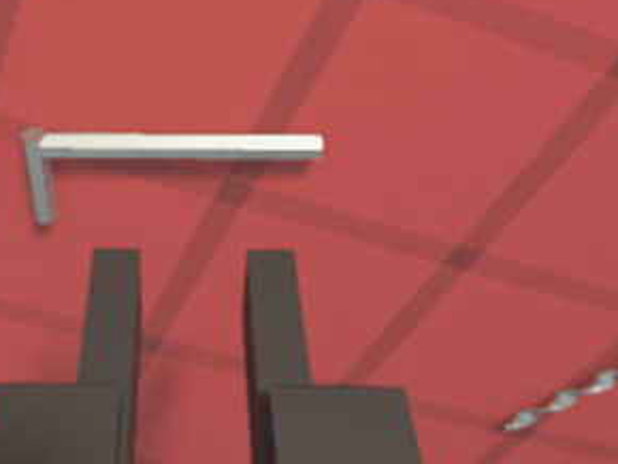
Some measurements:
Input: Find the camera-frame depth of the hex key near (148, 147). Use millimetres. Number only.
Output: 160
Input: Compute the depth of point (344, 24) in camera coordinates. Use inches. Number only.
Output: 5.9
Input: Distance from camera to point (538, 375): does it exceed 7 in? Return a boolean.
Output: true
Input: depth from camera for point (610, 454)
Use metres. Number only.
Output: 0.274
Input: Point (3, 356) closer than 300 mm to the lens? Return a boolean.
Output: true
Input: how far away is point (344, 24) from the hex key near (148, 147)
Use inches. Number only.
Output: 1.8
